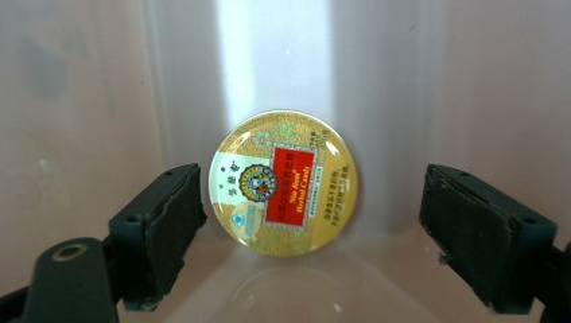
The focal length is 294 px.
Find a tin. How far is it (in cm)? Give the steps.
Pixel: (283, 182)
Edge pixels: (217, 150), (349, 216)
Apparent size = √((349 - 217)² + (216 - 150)²) = 148 px
True size ≈ 6.8 cm
Distance from the camera = focal length × true size / apparent size = 294 × 6.8 / 148 = 13.5 cm
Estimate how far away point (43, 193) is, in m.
0.166
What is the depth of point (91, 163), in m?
0.162
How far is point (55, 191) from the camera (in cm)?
16.6
